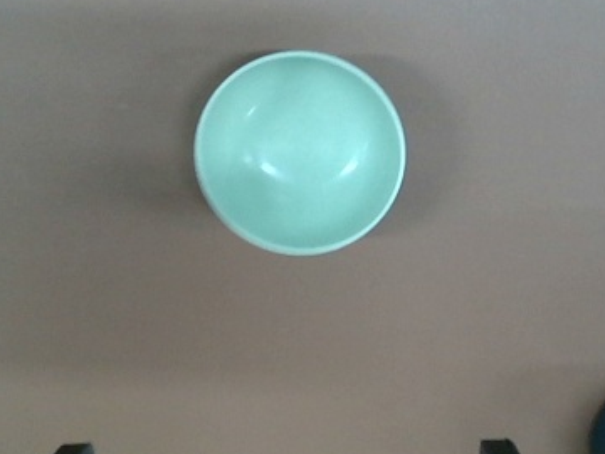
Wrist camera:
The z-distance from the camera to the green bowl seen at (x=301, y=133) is 45.9 centimetres.
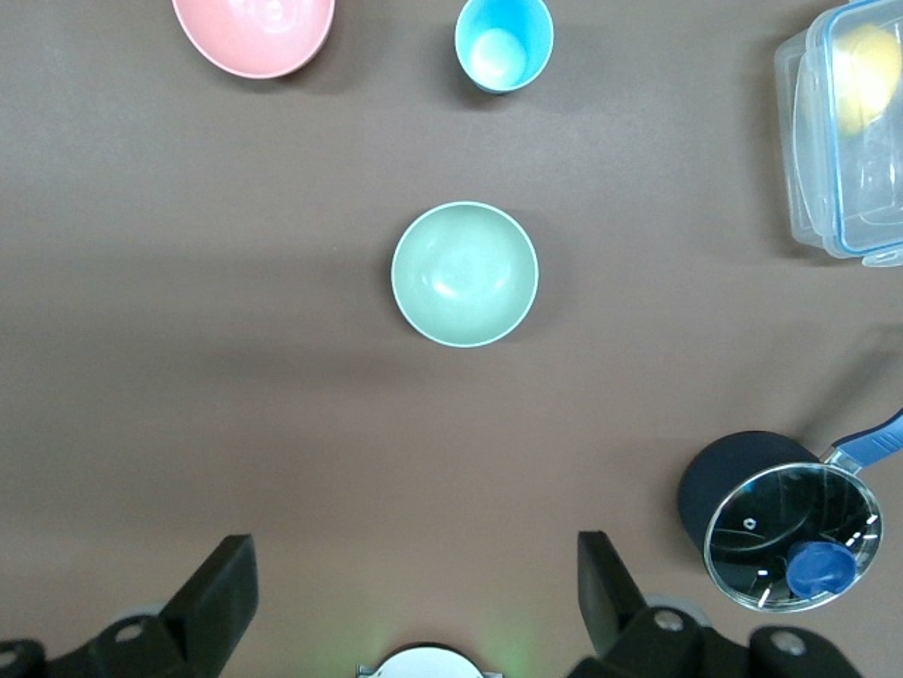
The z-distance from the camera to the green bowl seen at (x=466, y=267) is 54.7 centimetres.
